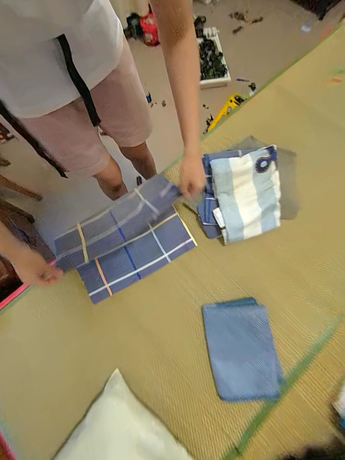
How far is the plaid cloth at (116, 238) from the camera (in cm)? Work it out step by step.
Endpoints: (56, 265), (179, 189)
Real size ≈ 43.5 cm
Size in the image = √((179 - 56)² + (265 - 189)²) = 145 px
Focal length ≈ 190 px
Depth = focal length · real size / size in the image = 190 · 43.5 / 145 = 57.0 cm
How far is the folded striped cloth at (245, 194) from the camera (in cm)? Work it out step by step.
Endpoints: (245, 154), (245, 239)
Real size ≈ 27.6 cm
Size in the image = 239 - 154 = 85 px
Depth = focal length · real size / size in the image = 190 · 27.6 / 85 = 61.7 cm
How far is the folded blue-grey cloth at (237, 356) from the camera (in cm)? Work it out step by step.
Endpoints: (234, 299), (251, 401)
Real size ≈ 29.3 cm
Size in the image = √((251 - 234)² + (401 - 299)²) = 103 px
Depth = focal length · real size / size in the image = 190 · 29.3 / 103 = 54.0 cm
